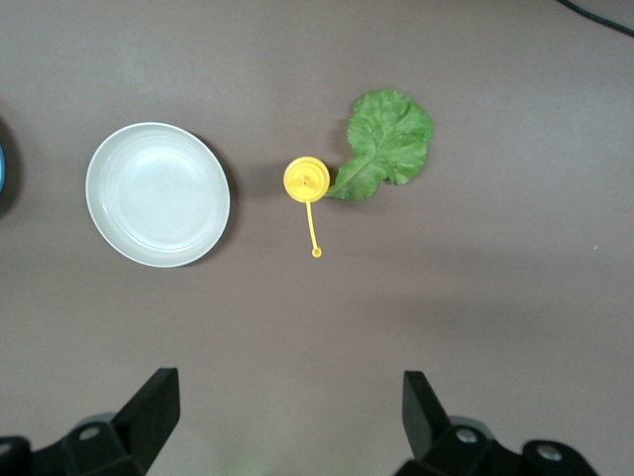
Q: Relative move from jaws to the lettuce leaf at column 386, row 144?
A: Right: 4.1 in, up: 5.7 in, forward: 14.5 in
Q: Moving forward 6 in along where it's aimed, does the hand stay short of the yellow squeeze bottle at column 306, row 179?
A: Yes
Q: From fingertips to the beige plate at column 158, row 193, what's the distance?
A: 17.7 in
Q: What's the end-effector-frame vertical offset between the gripper's line and the yellow squeeze bottle at column 306, row 179?
A: Up: 3.7 in
